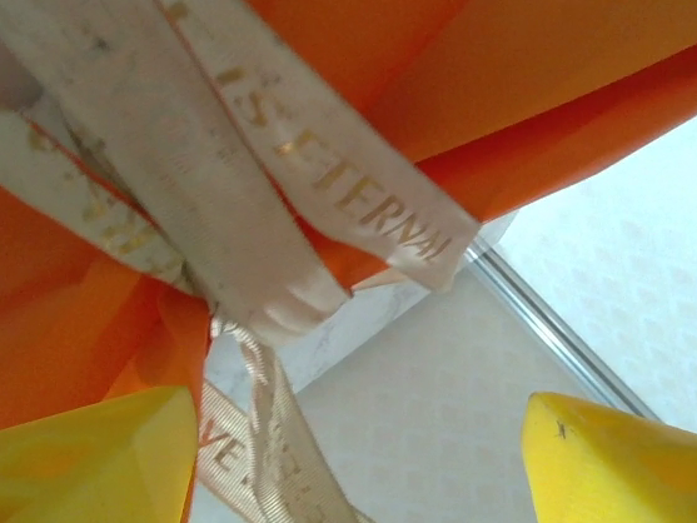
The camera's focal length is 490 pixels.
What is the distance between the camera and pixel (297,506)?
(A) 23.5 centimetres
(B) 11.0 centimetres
B
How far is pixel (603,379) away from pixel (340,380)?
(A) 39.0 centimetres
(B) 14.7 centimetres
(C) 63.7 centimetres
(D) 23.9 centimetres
A
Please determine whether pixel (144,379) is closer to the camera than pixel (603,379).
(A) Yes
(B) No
A
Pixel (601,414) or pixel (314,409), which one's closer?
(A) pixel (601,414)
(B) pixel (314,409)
A
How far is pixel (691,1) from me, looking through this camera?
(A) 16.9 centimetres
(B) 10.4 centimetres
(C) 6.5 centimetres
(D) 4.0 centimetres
B
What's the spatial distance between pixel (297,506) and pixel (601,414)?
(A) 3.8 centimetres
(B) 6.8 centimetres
B
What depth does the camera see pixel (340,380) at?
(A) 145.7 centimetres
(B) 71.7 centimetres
B
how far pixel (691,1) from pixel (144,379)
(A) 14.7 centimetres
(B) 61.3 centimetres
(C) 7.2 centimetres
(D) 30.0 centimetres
A
